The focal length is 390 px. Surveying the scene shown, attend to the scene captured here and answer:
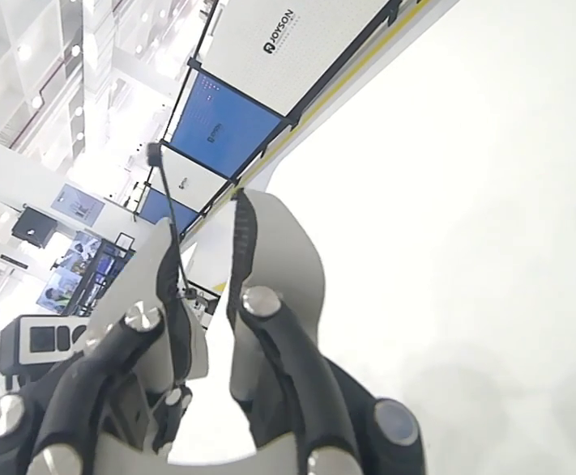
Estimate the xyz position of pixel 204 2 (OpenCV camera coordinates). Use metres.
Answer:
(-1.461, -4.231, 6.289)

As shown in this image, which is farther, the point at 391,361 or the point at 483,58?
the point at 483,58

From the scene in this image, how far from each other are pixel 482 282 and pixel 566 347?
57mm

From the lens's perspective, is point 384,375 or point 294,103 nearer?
point 384,375

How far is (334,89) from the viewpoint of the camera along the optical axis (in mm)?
2704

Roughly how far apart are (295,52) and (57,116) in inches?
204.84

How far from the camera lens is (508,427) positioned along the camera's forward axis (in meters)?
0.197

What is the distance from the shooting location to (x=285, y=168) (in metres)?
0.691

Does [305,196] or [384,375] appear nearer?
[384,375]

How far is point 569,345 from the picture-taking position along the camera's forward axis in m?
0.194

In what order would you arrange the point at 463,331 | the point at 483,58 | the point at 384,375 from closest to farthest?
1. the point at 463,331
2. the point at 384,375
3. the point at 483,58

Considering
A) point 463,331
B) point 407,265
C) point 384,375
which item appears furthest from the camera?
point 407,265

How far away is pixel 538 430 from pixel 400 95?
13.84 inches

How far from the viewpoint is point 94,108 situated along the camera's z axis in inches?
230.42

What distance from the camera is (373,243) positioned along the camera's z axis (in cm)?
35.6

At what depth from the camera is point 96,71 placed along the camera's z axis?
5.737 metres

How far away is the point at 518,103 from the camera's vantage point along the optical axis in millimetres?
292

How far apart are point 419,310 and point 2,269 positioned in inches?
264.46

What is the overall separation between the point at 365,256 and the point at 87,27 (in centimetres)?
707.6

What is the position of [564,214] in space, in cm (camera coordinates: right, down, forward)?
(14.0, -1.3, 22.7)

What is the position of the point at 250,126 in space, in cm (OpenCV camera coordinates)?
(-33.8, -102.8, 336.7)

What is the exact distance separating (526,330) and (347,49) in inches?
106.82

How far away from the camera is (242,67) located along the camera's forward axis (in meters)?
2.840
